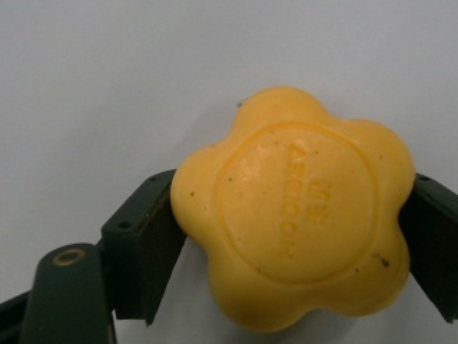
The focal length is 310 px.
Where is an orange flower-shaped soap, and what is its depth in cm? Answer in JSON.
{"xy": [291, 194], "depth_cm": 6.4}
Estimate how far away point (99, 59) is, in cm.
12.3
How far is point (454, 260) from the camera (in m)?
0.069
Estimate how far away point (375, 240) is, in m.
0.066
